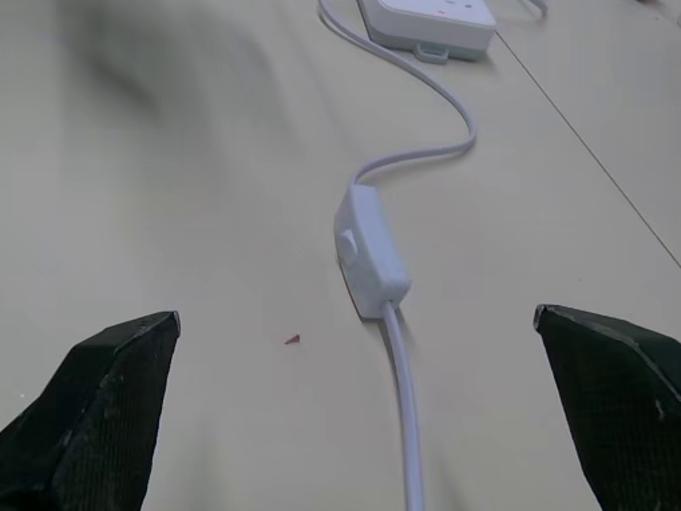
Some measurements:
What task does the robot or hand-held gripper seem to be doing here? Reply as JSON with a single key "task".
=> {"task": "reaching towards an inline switch on a cable, perhaps to press or grasp it"}
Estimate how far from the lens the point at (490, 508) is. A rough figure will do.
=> approximately 175mm
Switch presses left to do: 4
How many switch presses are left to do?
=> There are 4 switch presses left to do.
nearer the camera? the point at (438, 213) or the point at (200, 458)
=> the point at (200, 458)
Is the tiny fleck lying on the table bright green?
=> No, it's reddish.
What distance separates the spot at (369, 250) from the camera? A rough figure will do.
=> approximately 209mm
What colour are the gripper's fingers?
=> The gripper's fingers are black.
